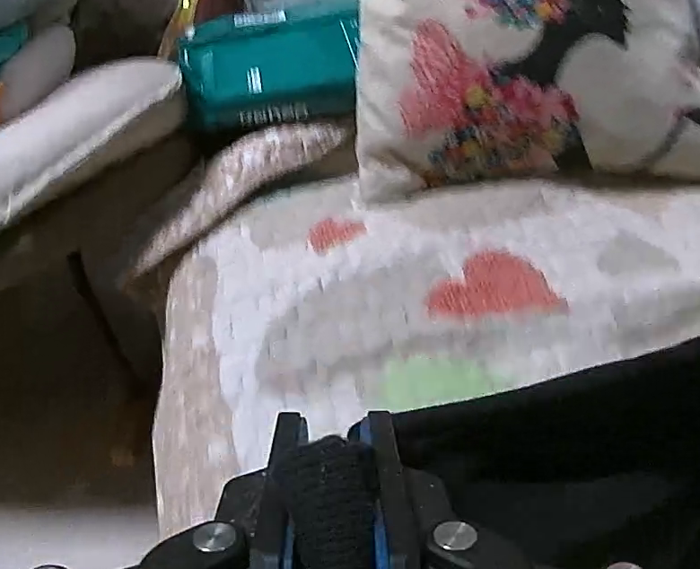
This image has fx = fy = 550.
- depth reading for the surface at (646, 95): 15.6 in.
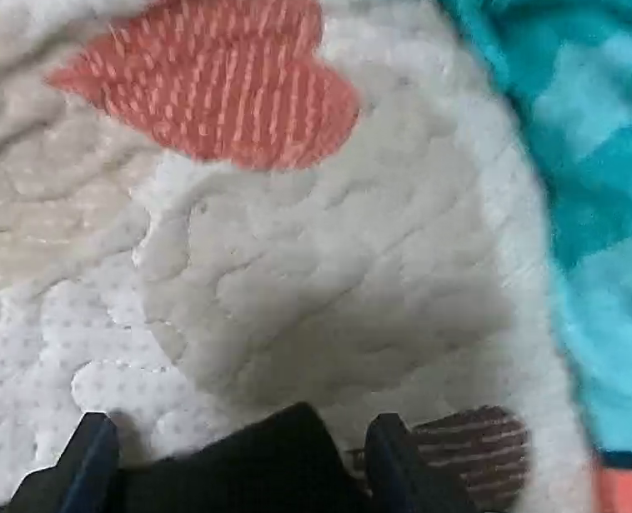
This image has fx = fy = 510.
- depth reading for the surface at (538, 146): 8.0 in.
